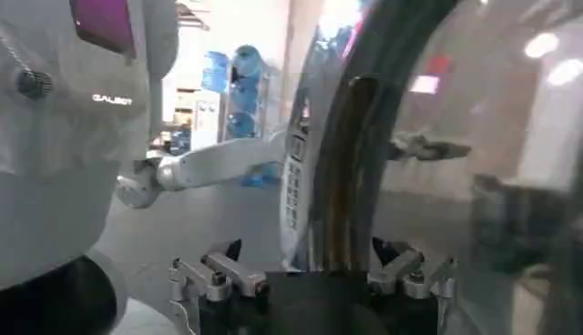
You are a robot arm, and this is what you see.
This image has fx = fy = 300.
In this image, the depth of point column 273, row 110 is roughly 4.19 metres.
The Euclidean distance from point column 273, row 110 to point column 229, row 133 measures 0.84 metres.
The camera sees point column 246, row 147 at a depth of 0.56 metres.
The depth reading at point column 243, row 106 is 3.61 metres.
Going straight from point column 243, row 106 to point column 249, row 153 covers 3.19 metres.
